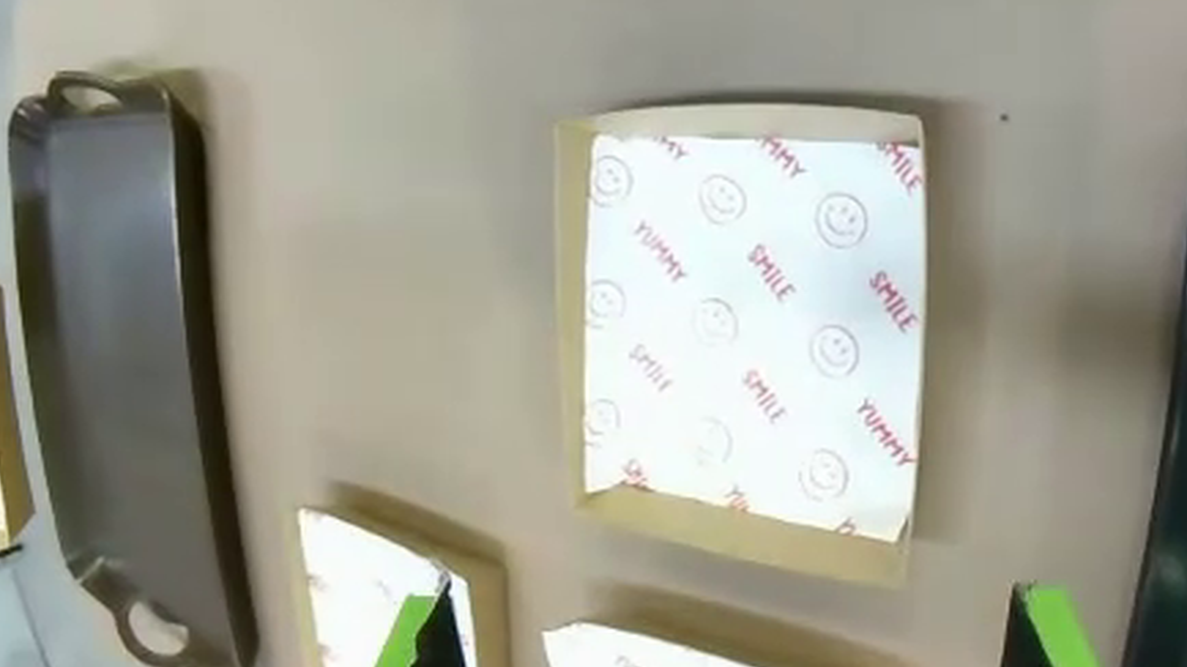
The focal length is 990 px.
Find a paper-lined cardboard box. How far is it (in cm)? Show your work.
Location: (635, 501)
Edges: (741, 105), (741, 556)
Span in the image = 556 - 105 = 451 px
Physical span ~ 15.8 cm
Distance = focal length * physical span / span in the image = 990 * 15.8 / 451 = 34.7 cm
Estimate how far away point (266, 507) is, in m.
0.529
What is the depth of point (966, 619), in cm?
32.3
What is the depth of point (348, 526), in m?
0.451
